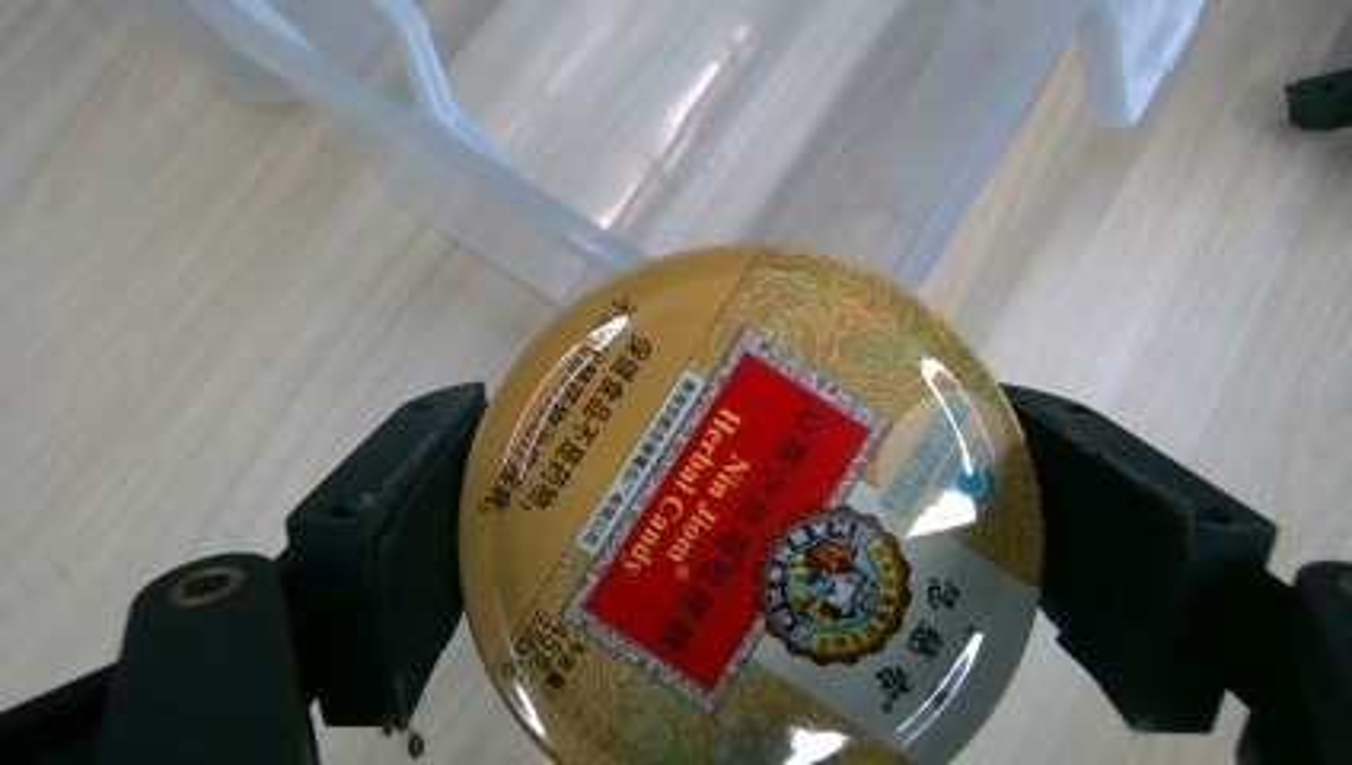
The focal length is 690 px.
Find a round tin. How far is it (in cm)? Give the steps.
Position in the image: (754, 517)
Edge pixels: (463, 503), (1037, 503)
Span in pixels = 1037 - 463 = 574 px
True span ≈ 6.7 cm
Distance from the camera = focal length * true span / span in pixels = 690 * 6.7 / 574 = 8.1 cm
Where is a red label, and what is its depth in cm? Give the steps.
Position in the image: (773, 447)
Edge pixels: (648, 648), (809, 392)
Span in pixels = sqrt((809 - 648)^2 + (648 - 392)^2) = 302 px
True span ≈ 3.4 cm
Distance from the camera = focal length * true span / span in pixels = 690 * 3.4 / 302 = 7.8 cm
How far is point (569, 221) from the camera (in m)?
0.139
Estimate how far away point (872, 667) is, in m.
0.077
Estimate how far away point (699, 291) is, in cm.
8.2
